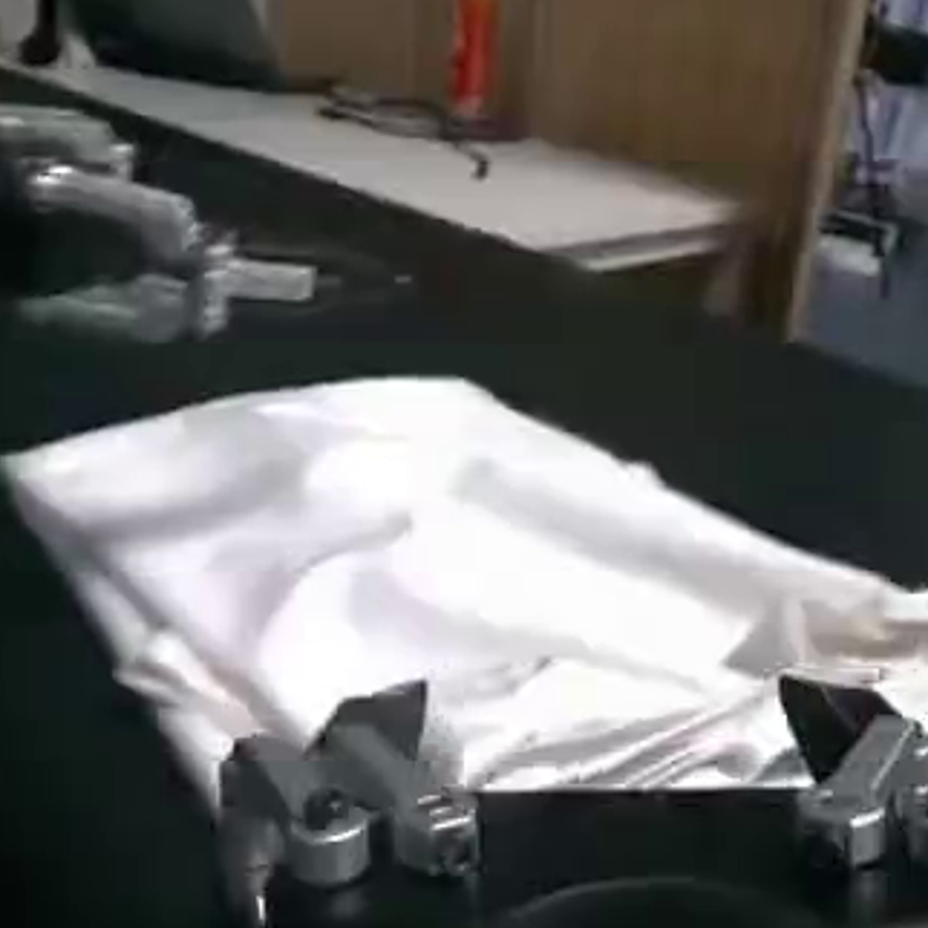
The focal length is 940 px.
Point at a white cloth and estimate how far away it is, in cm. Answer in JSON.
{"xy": [321, 543], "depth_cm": 32.3}
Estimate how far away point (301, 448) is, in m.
0.36
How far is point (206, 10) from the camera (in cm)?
153.4
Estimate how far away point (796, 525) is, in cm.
44.8
